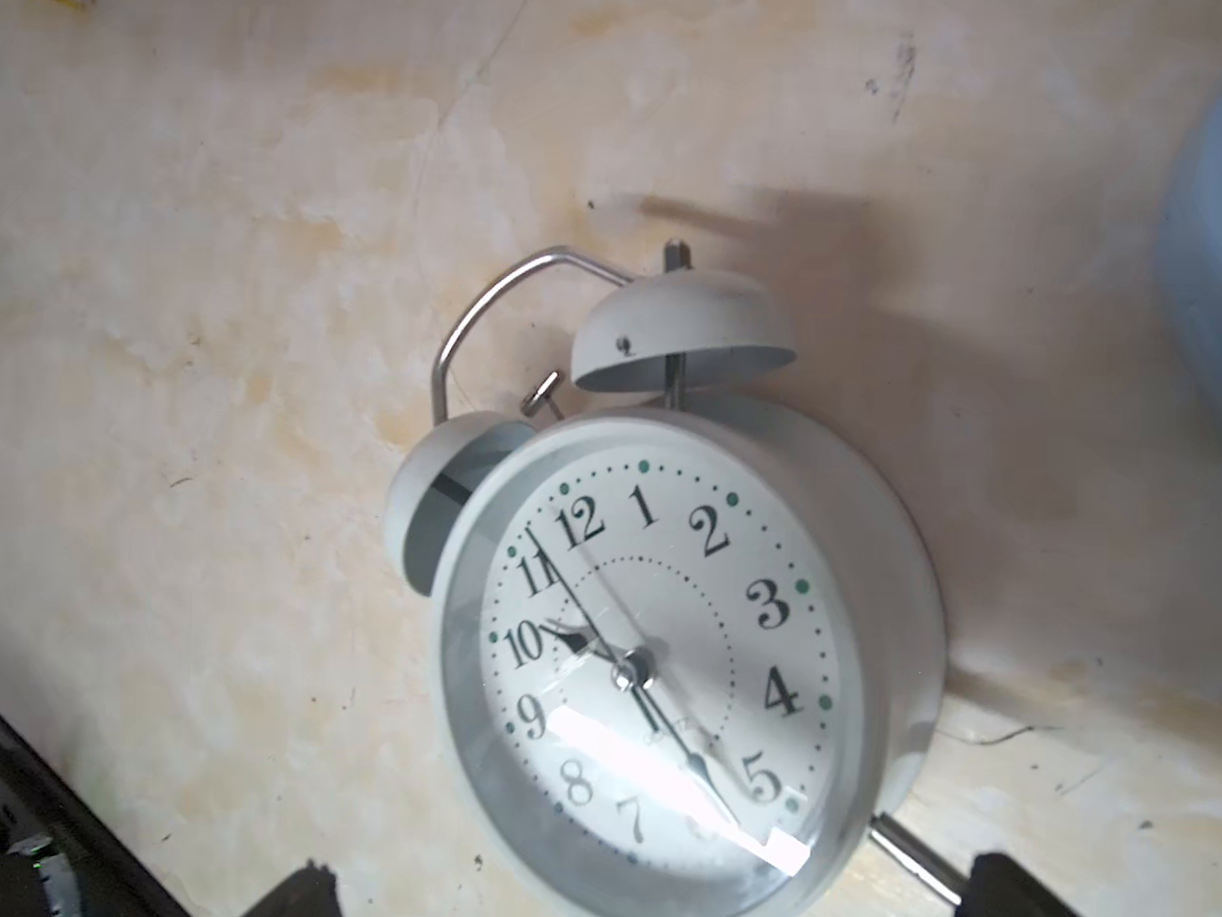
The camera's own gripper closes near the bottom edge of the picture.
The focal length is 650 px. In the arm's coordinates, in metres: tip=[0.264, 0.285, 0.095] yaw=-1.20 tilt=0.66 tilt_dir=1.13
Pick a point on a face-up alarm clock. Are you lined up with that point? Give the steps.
Face-up alarm clock: at (650, 666)
Going straight down, the gripper lands at: (740, 812)
Offset right in the image ≈ -0.021 m
Offset up in the image ≈ 0.024 m
Image right, in the arm's axes = (cos(yaw), sin(yaw)) = (cos(-1.20), sin(-1.20)) = (0.362, -0.932)
Image up, in the arm's axes = (-sin(yaw), cos(yaw)) = (0.932, 0.362)
Move = offset right * image right + offset up * image up = -0.021 * (0.362, -0.932) + 0.024 * (0.932, 0.362) = (0.015, 0.028) m
Target = tip + move = (0.264, 0.285) + (0.015, 0.028) = (0.279, 0.313) m
Length of the move = sqrt(0.015^2 + 0.028^2) = 0.032 m
Lined up (within 0.02 m)? 0.032 >= 0.02, so no
